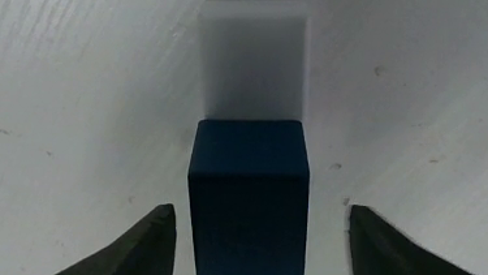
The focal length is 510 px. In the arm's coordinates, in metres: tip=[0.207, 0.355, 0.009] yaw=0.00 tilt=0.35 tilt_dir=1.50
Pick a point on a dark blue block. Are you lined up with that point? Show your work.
Dark blue block: pixel (250, 168)
Spot straight below the gripper: (265, 202)
Error right in the picture ~ -0.004 m
Error up in the picture ~ 0.021 m
Picture right, in the arm's axes = (cos(yaw), sin(yaw)) = (cos(0.00), sin(0.00)) = (1.000, 0.000)
Picture up, in the arm's axes = (-sin(yaw), cos(yaw)) = (0.000, 1.000)
Move = error right * picture right + error up * picture up = -0.004 * (1.000, 0.000) + 0.021 * (0.000, 1.000) = (-0.004, 0.021) m
New position = tip + move = (0.207, 0.355) + (-0.004, 0.021) = (0.203, 0.376) m
Length of the move = sqrt((-0.004)**2 + 0.021**2) = 0.021 m
Lined up (within 0.02 m)? 0.021 >= 0.02, so no
